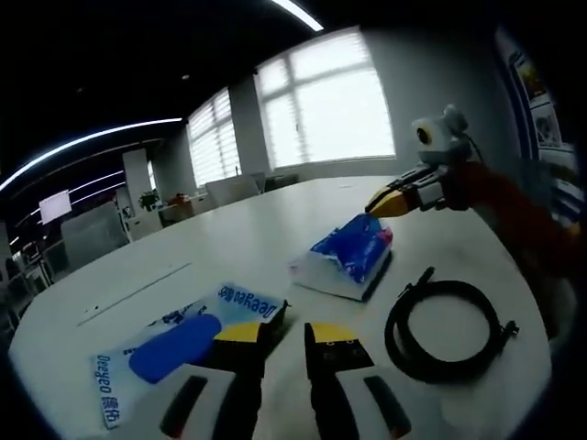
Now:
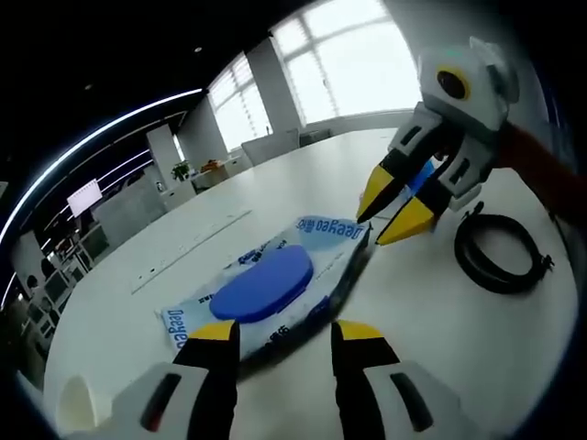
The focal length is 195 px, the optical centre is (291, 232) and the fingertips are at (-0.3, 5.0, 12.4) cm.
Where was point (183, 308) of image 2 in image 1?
[110, 355]
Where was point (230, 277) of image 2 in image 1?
[152, 335]
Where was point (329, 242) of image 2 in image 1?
[242, 316]
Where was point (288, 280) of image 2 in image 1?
[196, 349]
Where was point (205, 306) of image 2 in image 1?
[127, 359]
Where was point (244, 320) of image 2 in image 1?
[154, 383]
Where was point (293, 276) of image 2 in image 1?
[199, 347]
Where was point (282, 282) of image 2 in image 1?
[191, 351]
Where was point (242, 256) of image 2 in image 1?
[166, 315]
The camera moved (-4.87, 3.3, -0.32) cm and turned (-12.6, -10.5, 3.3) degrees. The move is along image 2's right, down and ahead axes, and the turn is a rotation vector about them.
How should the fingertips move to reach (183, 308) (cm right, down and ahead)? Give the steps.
Same point in image 1: (110, 355)
Lens distortion: too large to triangulate
Depth by eye ≈ 16.4 cm
Right of the camera ≈ -10.9 cm
Down from the camera ≈ 7.6 cm
From the fingertips = (right, down, depth) - fingertips = (-10.9, 7.6, 16.4) - (-0.3, 5.0, 12.4) = (-10.6, 2.6, 4.0) cm
Between the fingers? no
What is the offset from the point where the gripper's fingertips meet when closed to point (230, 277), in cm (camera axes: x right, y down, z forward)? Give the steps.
Same point in image 1: (152, 335)
Lens distortion: too large to triangulate
Depth by eye ≈ 19.8 cm
Right of the camera ≈ -6.5 cm
Down from the camera ≈ 4.7 cm
From the fingertips = (right, down, depth) - fingertips = (-6.5, 4.7, 19.8) - (-0.3, 5.0, 12.4) = (-6.2, -0.3, 7.4) cm
Between the fingers? no
